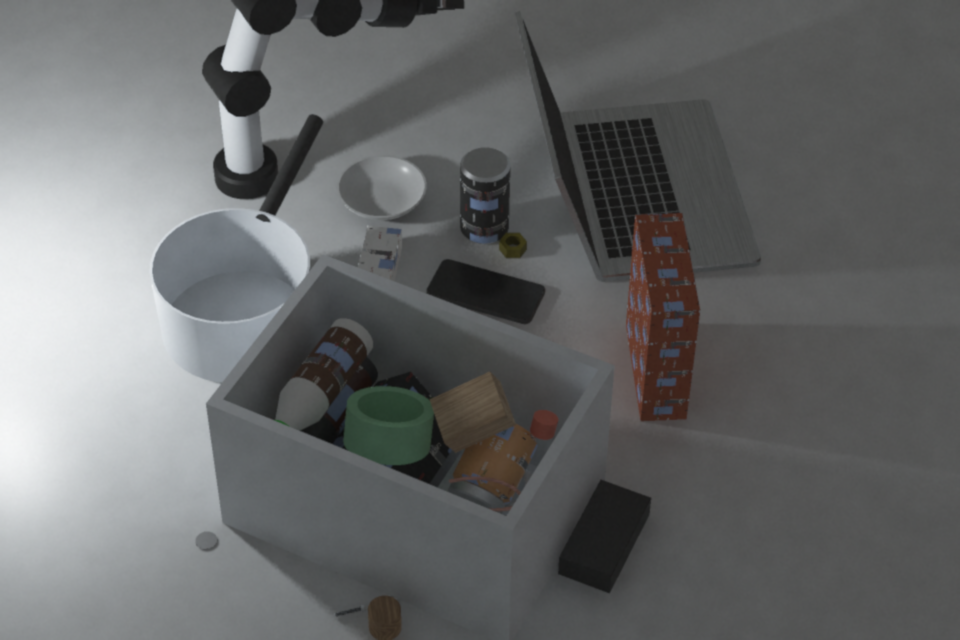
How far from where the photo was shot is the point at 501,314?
2.68m

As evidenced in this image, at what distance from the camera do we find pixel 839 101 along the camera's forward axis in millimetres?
2971

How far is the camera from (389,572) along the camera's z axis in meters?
2.35

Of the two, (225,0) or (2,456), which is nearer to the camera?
(2,456)

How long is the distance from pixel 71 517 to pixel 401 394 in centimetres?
43.1

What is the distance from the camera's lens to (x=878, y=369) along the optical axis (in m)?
2.63

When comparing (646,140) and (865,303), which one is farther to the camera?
(646,140)

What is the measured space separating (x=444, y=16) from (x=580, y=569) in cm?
104.0

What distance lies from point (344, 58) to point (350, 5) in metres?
0.34

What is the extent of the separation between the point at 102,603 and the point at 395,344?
0.46m

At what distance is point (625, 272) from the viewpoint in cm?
272.2

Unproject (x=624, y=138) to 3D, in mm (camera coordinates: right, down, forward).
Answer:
(202, -254, 2897)

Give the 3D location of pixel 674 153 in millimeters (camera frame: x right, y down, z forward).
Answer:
(271, -232, 2877)

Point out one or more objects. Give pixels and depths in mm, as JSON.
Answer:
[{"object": "bottle", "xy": [323, 374], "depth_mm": 2371}, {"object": "cylinder", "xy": [384, 618], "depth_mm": 2324}]

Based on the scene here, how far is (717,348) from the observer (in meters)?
2.65

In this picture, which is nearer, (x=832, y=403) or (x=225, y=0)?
(x=832, y=403)

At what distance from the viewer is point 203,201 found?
2.82m

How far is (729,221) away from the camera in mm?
2788
